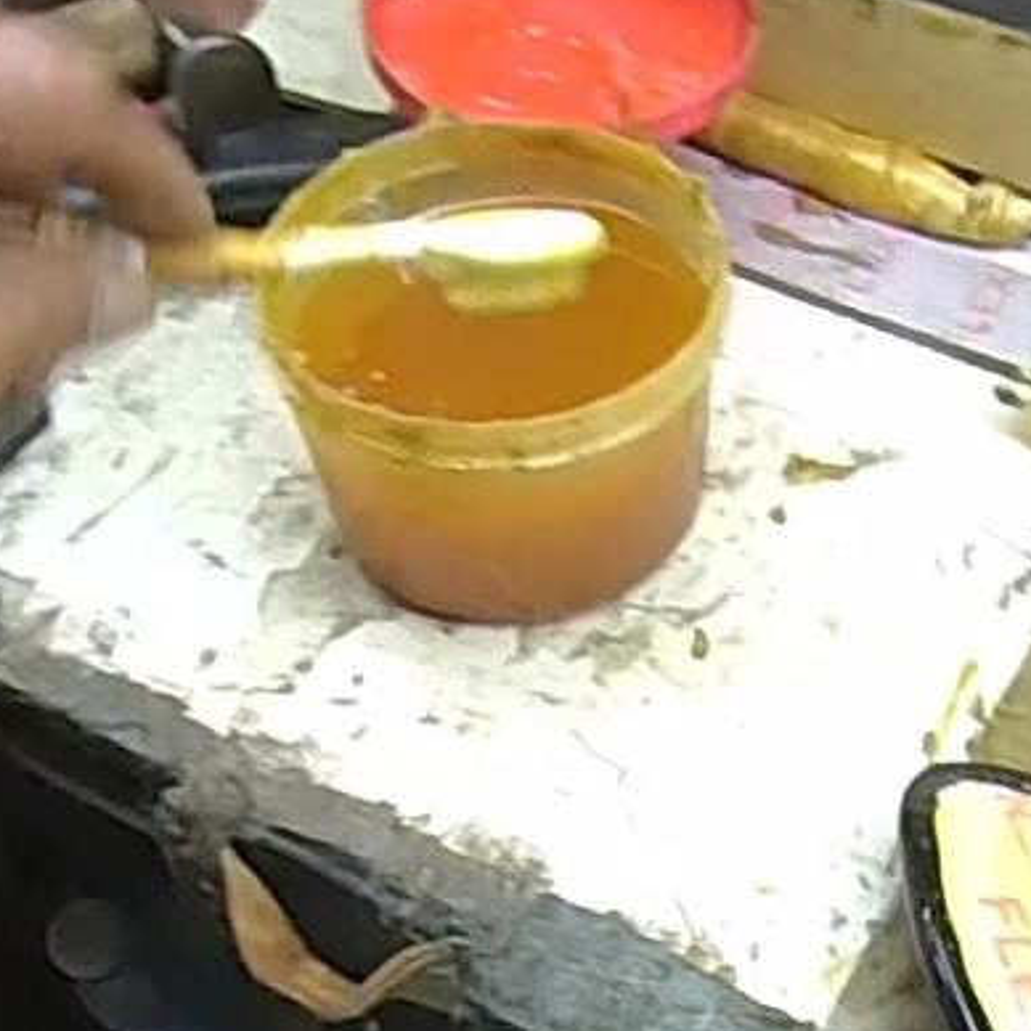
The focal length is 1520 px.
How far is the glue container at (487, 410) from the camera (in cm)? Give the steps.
Endpoints: (490, 124), (490, 626)
True span ~ 14.0 cm
Span in the image = 626 - 124 = 502 px
Depth = focal length * true span / span in the image = 1520 * 14.0 / 502 = 42.4 cm
